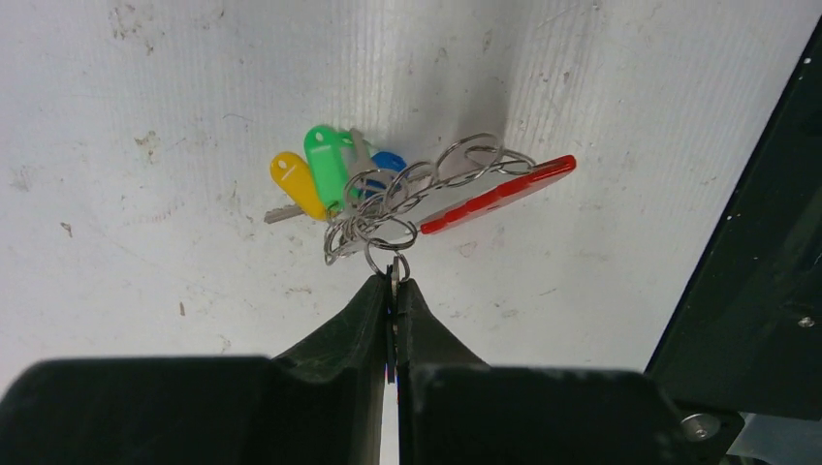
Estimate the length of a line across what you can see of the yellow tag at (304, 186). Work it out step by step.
Real span ≈ 4.1 cm
Edges: (275, 157), (324, 206)
Apparent span = √((324 - 275)² + (206 - 157)²) = 69 px
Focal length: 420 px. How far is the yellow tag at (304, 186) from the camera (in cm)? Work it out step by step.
Distance from the camera = focal length × real span / apparent span = 420 × 4.1 / 69 = 25.0 cm
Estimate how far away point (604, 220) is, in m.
0.255
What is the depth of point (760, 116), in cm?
22.1
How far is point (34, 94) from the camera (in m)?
0.244
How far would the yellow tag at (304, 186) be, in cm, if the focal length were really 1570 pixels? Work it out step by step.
Distance from the camera = focal length × real span / apparent span = 1570 × 4.1 / 69 = 93.3 cm
